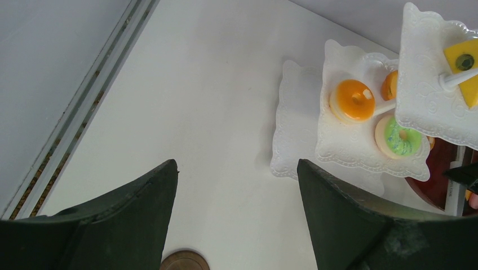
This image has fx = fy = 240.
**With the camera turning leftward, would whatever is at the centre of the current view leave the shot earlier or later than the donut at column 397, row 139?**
later

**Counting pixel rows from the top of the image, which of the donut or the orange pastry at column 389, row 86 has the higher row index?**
the donut

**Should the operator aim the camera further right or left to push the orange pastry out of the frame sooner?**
left

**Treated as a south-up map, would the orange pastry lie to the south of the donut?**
yes

